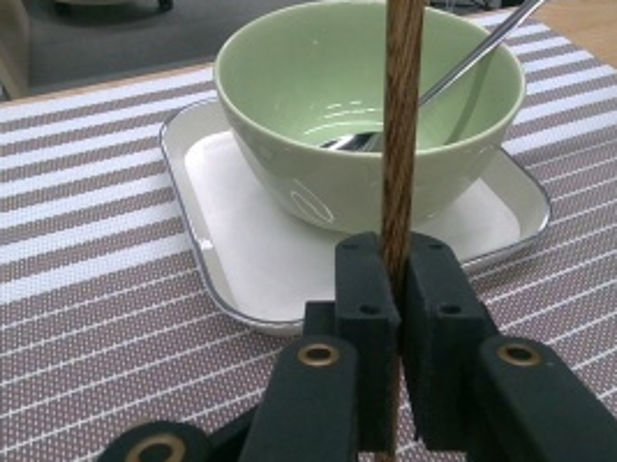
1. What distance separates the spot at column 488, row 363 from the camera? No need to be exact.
About 7 centimetres.
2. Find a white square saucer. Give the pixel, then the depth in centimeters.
column 253, row 248, 22 centimetres
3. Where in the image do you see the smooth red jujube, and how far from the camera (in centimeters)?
Can't see any smooth red jujube.
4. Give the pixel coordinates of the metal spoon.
column 477, row 56
